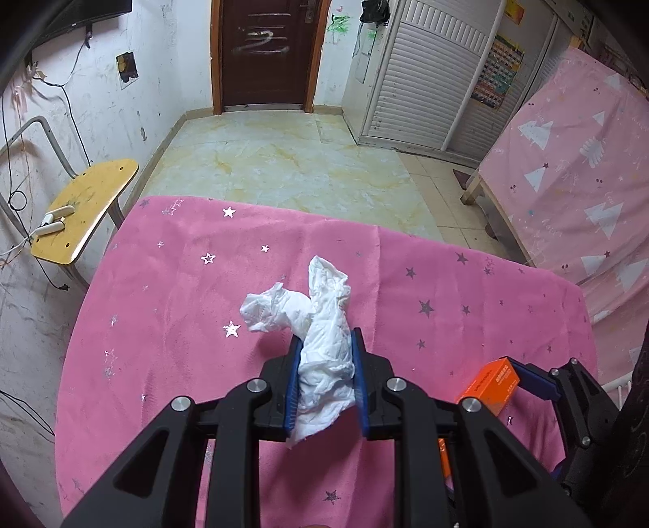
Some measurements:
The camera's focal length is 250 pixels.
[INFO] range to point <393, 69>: 1143 millimetres
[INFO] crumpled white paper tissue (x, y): <320, 325>
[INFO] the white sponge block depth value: white sponge block not visible
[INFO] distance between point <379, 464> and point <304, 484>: 45 millimetres
